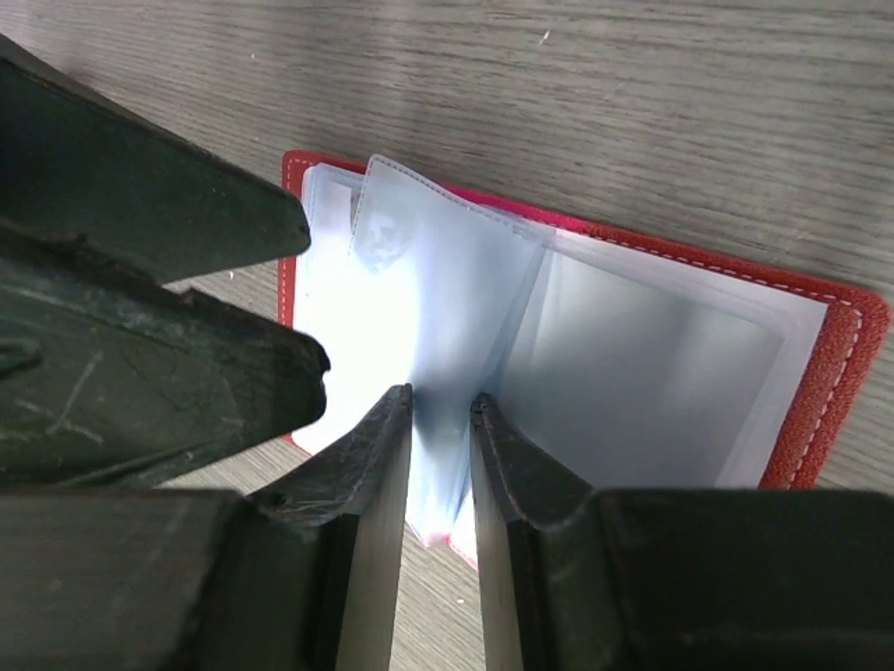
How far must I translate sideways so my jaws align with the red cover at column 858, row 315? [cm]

Right by 7.7 centimetres.

